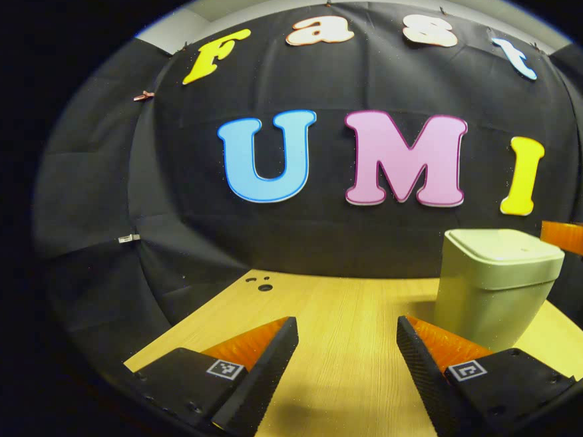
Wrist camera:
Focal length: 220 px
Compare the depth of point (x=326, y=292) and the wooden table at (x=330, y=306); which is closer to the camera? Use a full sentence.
When point (x=326, y=292) and the wooden table at (x=330, y=306) are compared by distance to the camera, the closer is the wooden table at (x=330, y=306).

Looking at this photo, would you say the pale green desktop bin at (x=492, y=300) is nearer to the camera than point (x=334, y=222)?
Yes.

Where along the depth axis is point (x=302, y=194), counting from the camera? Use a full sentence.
The depth of point (x=302, y=194) is 65.8 cm.

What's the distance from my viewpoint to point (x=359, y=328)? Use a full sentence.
Point (x=359, y=328) has a depth from the camera of 45.6 cm.

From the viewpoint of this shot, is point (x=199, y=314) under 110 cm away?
Yes.

